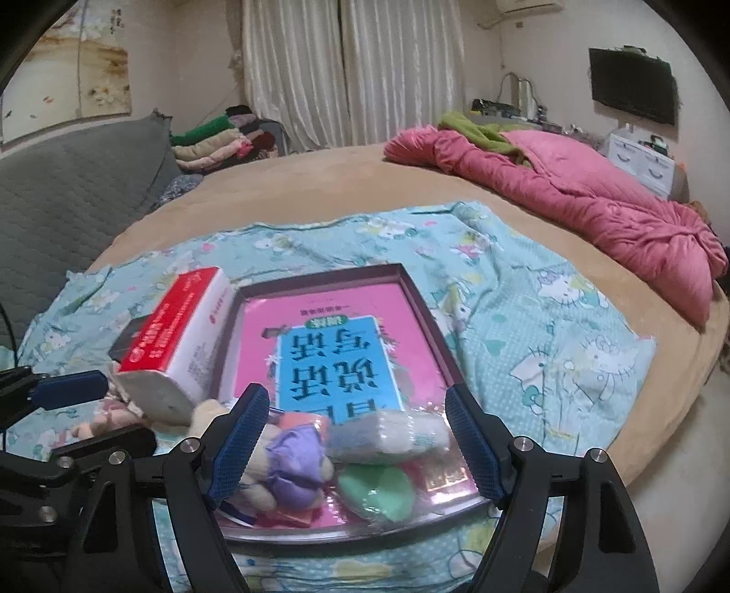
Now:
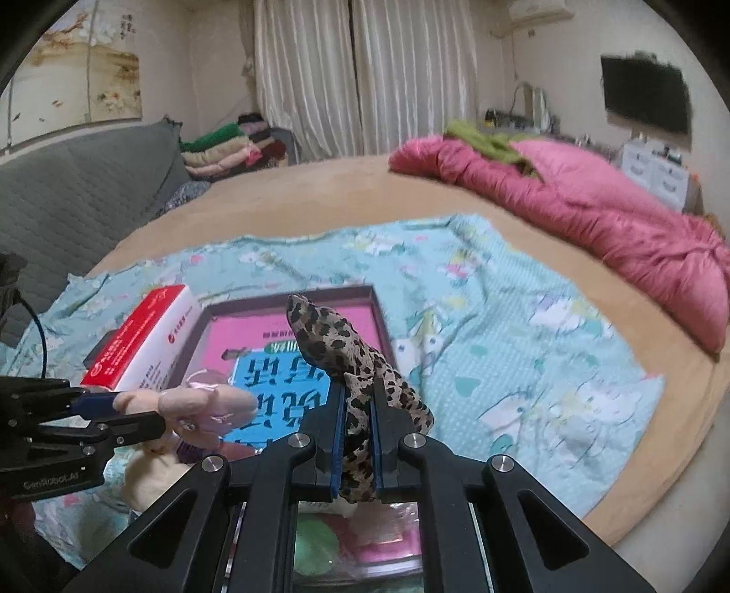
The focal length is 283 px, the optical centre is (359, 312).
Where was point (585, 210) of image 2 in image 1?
[577, 196]
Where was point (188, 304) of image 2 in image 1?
[223, 285]
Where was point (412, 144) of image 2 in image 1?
[407, 135]
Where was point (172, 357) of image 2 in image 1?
[214, 338]
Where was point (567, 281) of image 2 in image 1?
[565, 260]
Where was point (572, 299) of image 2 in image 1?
[571, 275]
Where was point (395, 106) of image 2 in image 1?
[383, 96]
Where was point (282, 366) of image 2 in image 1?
[327, 340]
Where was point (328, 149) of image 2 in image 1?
[316, 139]
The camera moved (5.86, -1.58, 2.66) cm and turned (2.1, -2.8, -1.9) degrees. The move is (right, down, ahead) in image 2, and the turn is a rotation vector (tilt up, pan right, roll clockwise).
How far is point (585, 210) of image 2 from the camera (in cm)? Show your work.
Match in image 1: (577, 196)
Lens distortion: too large to triangulate
Depth by eye ≈ 42.4 cm
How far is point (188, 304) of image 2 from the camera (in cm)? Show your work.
Match in image 1: (223, 285)
Lens distortion: too large to triangulate
Depth by eye ≈ 29.8 cm
